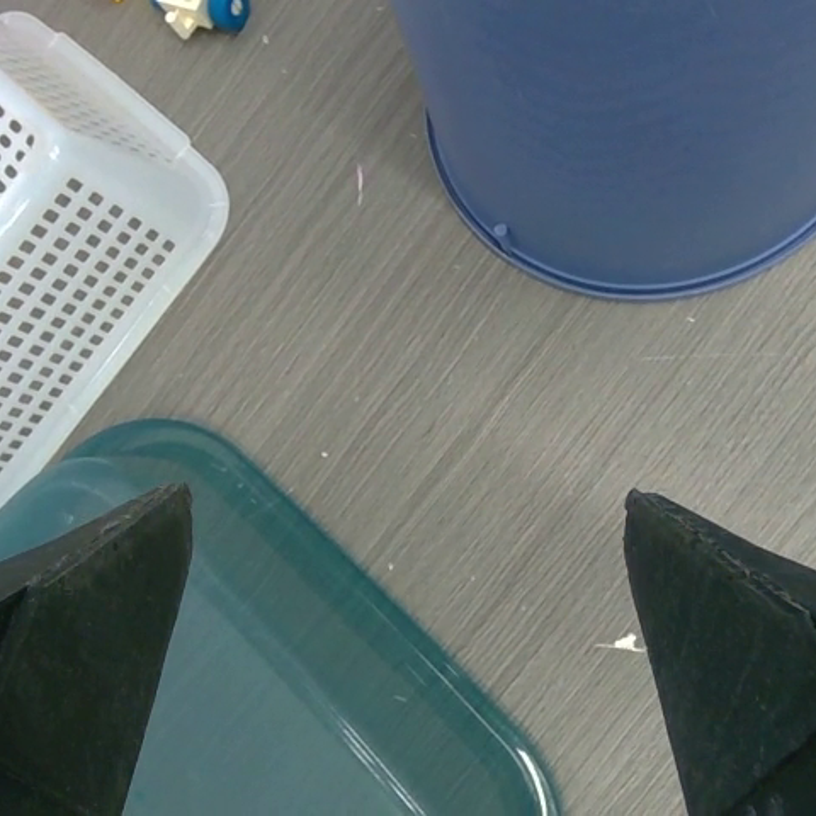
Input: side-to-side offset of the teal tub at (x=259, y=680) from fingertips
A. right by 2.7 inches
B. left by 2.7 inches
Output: B
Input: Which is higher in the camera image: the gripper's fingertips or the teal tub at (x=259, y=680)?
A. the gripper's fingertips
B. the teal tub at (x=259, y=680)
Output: A
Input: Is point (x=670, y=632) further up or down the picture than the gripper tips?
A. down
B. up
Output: A
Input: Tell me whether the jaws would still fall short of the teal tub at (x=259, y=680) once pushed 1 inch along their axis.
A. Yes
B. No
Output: A
